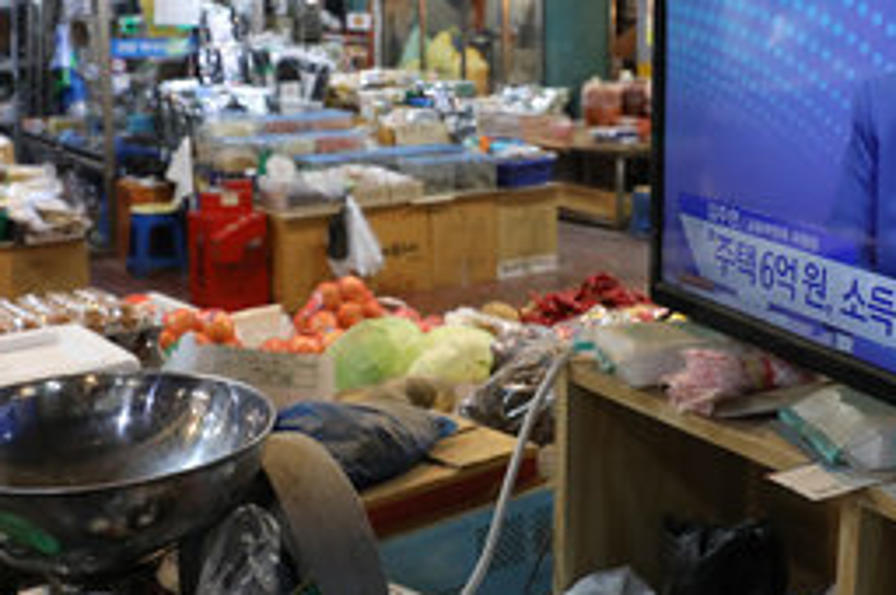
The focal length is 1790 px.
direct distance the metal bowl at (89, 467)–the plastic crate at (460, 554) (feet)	1.9
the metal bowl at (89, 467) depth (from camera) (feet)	5.6
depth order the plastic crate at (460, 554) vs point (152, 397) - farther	plastic crate at (460, 554)
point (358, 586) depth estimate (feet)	5.1
